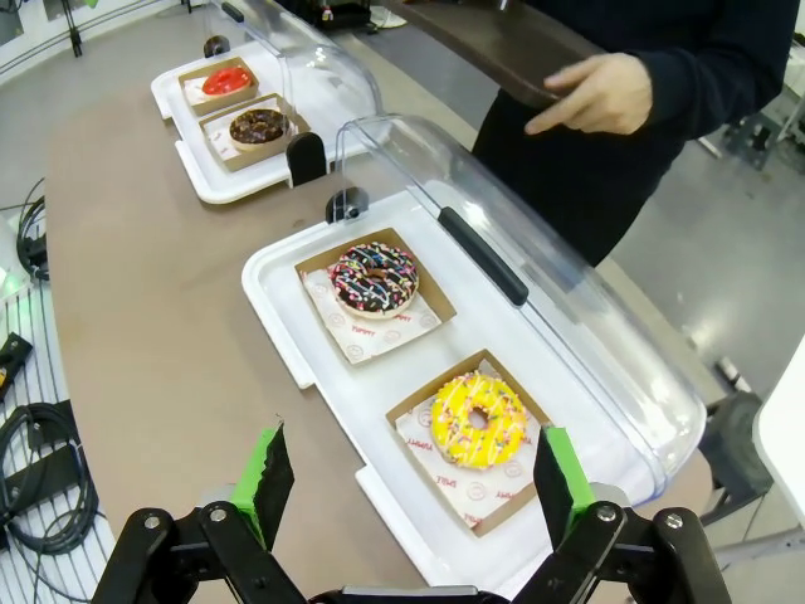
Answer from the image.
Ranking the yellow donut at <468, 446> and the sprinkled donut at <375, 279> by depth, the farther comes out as the sprinkled donut.
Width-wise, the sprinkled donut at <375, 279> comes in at 9.4 cm.
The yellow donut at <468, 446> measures 9.0 cm across.
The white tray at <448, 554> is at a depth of 37.0 cm.
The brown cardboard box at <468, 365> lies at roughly 45.8 cm from the camera.
